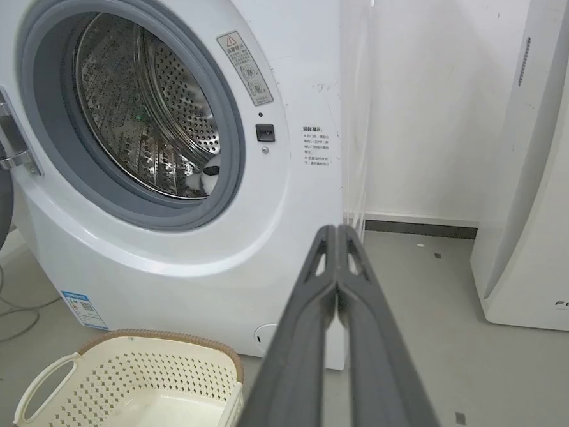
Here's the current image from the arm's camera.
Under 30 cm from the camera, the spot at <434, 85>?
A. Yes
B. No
B. No
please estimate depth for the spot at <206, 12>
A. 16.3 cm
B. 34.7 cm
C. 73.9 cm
B. 34.7 cm
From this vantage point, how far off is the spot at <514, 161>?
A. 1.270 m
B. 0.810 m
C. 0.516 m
C. 0.516 m
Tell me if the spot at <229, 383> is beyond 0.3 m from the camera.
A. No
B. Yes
B. Yes
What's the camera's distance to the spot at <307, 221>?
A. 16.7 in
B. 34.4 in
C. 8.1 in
A. 16.7 in
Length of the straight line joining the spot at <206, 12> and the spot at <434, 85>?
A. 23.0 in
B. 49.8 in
A. 23.0 in
